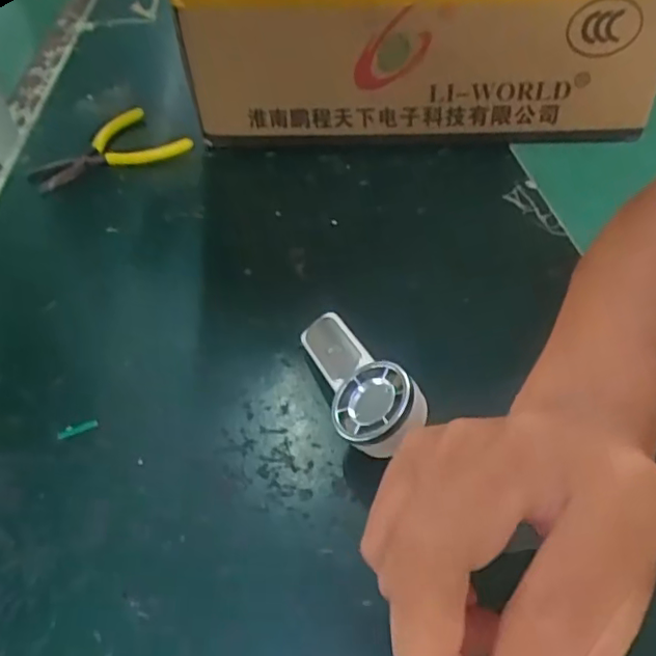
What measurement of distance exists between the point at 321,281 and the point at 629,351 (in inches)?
7.20

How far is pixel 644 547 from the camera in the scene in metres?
0.14

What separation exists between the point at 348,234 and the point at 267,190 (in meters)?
0.07

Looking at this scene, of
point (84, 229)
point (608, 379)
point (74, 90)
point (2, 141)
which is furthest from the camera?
point (74, 90)

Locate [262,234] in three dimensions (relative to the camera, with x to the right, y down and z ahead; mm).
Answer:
(-44, -63, 419)

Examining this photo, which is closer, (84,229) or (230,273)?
(230,273)

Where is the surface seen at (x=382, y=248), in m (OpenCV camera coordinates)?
(0.036, -0.052, 0.407)

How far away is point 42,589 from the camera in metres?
0.25

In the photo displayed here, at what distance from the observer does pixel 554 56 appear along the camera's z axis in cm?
42.2

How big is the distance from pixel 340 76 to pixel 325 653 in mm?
374

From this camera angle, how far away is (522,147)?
463 millimetres

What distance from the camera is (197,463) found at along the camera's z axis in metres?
0.29

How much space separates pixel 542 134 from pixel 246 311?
10.42 inches

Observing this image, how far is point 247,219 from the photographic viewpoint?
1.406 feet

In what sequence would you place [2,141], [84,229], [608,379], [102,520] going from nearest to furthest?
[608,379] → [102,520] → [84,229] → [2,141]

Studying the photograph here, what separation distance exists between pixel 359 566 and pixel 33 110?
1.700ft

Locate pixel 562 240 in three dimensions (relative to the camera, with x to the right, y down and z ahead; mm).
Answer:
(147, -55, 392)

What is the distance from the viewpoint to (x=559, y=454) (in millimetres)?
155

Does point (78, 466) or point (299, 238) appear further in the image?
point (299, 238)

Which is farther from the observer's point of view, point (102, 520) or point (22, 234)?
point (22, 234)

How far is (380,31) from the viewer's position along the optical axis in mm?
412

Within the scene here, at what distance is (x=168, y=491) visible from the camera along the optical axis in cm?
28.4

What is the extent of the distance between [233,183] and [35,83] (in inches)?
11.89
